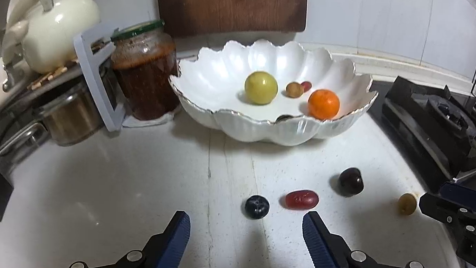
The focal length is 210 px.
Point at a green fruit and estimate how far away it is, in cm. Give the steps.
Position in the image: (260, 86)
Endpoints: (248, 75), (272, 99)
Size in pixels = √((272 − 248)² + (99 − 75)²) = 34 px
Actual size ≈ 4.8 cm
Depth = focal length × actual size ÷ size in pixels = 210 × 4.8 ÷ 34 = 29.6 cm
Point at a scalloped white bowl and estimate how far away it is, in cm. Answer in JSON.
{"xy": [209, 87], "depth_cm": 32.6}
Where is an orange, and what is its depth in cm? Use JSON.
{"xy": [324, 104], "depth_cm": 25.8}
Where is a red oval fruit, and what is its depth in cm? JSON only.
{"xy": [301, 200], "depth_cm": 18.7}
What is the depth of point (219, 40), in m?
0.375
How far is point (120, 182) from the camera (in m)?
0.224
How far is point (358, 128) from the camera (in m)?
0.281
